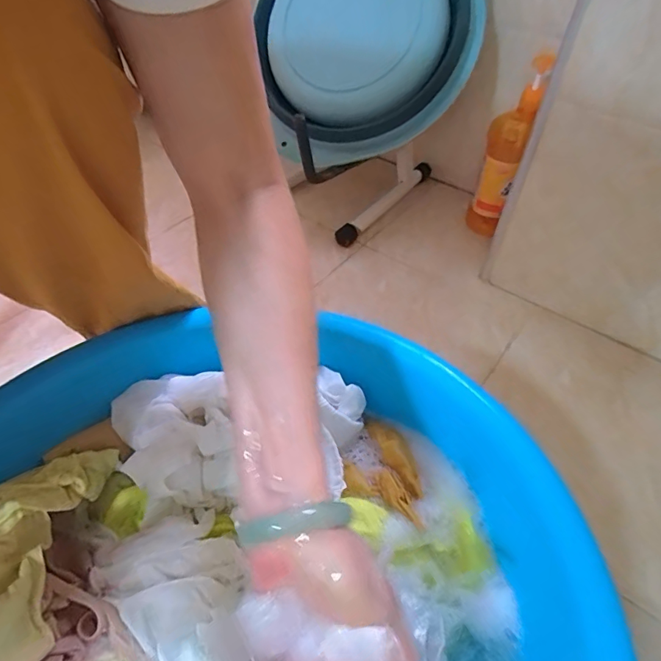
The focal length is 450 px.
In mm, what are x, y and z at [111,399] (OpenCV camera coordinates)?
(-201, 64, 420)

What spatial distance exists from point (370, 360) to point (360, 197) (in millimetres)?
771

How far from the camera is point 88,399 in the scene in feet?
1.345

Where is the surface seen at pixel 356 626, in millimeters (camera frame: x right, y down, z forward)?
(14, 155, 233)

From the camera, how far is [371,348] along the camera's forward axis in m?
0.440

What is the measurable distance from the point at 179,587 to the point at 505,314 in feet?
1.823

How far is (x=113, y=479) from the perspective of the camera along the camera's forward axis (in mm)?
395

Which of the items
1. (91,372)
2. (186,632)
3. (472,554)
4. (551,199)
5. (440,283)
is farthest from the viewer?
(440,283)

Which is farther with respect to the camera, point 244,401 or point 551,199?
point 551,199

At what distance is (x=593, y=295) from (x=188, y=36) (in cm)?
60.2

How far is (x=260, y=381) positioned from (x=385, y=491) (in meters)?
0.184

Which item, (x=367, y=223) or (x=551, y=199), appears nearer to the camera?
(x=551, y=199)

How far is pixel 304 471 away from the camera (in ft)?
0.844

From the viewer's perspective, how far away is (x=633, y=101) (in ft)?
1.515

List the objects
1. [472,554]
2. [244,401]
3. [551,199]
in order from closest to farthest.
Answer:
[244,401] → [472,554] → [551,199]

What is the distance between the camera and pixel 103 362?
16.36 inches

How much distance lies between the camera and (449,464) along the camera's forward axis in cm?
40.0

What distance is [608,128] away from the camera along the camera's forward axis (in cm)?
49.3

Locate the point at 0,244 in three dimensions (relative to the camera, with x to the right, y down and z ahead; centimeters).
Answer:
(-20.5, -5.3, 28.8)

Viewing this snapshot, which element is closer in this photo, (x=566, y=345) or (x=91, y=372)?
(x=91, y=372)

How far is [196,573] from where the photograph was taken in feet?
1.072

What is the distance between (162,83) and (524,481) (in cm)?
35.3

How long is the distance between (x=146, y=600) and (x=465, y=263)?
643 millimetres
